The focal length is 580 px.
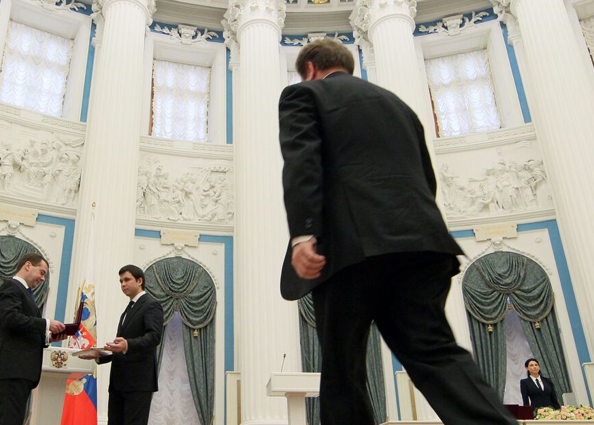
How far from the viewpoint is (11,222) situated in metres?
8.50

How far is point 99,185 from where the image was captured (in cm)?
837

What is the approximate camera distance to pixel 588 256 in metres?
8.31

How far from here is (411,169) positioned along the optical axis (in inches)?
63.0

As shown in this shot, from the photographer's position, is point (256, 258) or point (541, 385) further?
point (256, 258)

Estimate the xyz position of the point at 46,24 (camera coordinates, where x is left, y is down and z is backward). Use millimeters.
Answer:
(4528, -3390, -10598)

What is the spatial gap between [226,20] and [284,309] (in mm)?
6101

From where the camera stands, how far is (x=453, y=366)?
4.51 feet

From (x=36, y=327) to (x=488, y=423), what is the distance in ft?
9.60

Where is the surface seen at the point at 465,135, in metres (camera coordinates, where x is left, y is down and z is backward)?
(-3.00, -1.36, -10.68)

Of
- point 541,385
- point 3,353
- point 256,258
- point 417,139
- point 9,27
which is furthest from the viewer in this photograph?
point 9,27

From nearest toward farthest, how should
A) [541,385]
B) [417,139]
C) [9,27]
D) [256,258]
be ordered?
[417,139], [541,385], [256,258], [9,27]

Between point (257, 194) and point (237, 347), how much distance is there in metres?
2.43

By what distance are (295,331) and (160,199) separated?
11.1 feet

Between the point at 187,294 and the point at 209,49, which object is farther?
the point at 209,49

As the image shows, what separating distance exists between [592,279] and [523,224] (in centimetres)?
190

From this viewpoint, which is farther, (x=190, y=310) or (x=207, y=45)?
(x=207, y=45)

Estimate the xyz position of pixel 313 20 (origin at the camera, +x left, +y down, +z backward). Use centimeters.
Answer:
(-31, -383, -1193)

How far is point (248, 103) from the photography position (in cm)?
983

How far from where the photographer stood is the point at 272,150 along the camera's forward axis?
30.6 feet

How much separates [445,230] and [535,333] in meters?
8.42

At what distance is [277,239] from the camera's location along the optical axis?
339 inches

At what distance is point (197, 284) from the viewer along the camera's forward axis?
30.6ft
